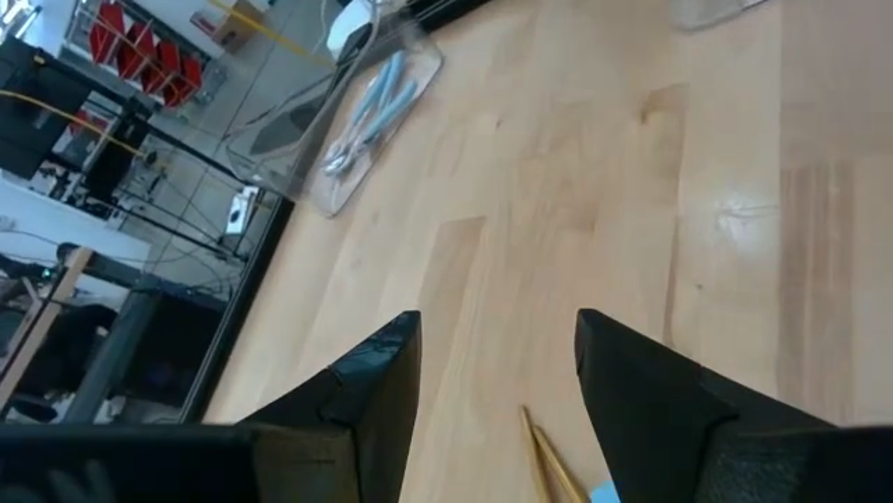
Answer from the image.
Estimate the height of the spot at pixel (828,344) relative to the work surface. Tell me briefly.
It's 0.0 inches up.
